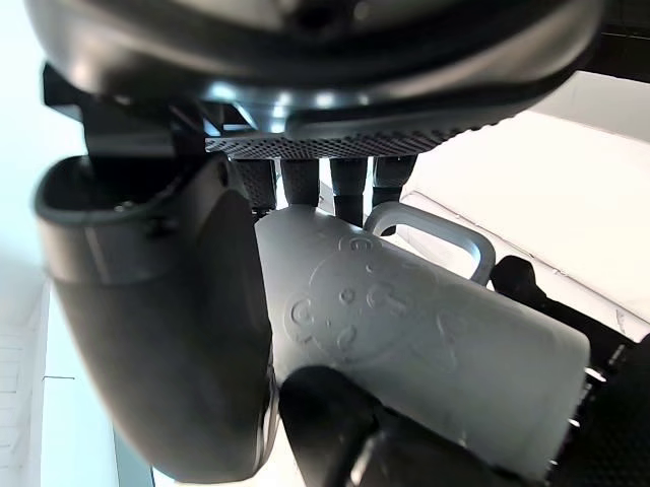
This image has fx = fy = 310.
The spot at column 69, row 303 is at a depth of 0.042m.
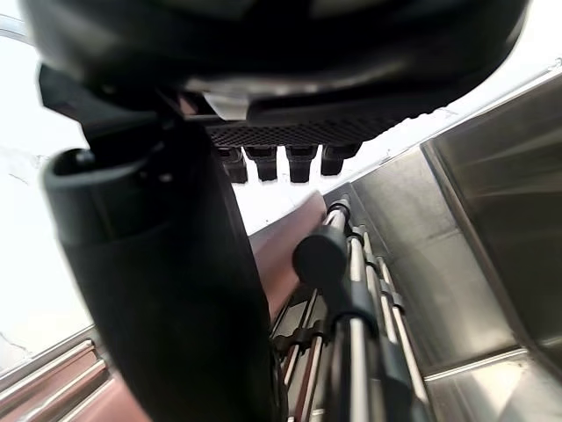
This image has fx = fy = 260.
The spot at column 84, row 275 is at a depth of 0.051m.
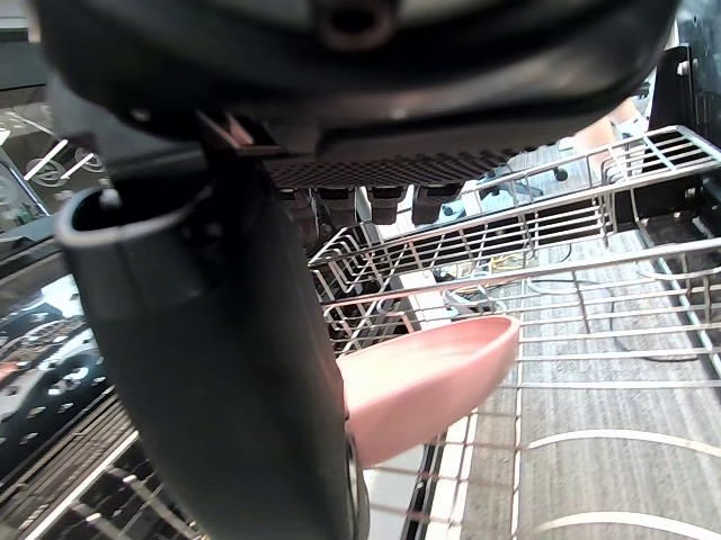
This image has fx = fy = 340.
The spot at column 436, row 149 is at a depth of 0.070m.
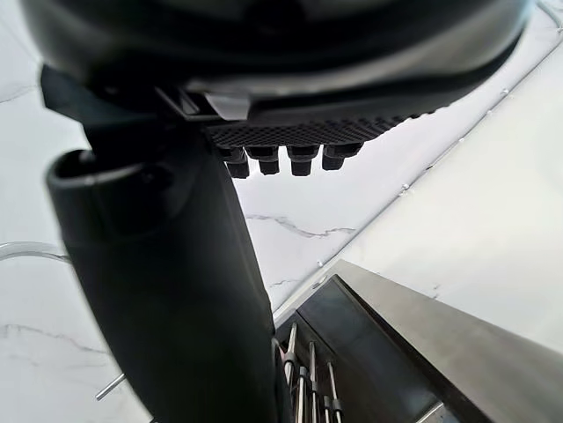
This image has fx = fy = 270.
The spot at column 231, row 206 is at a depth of 0.068m.
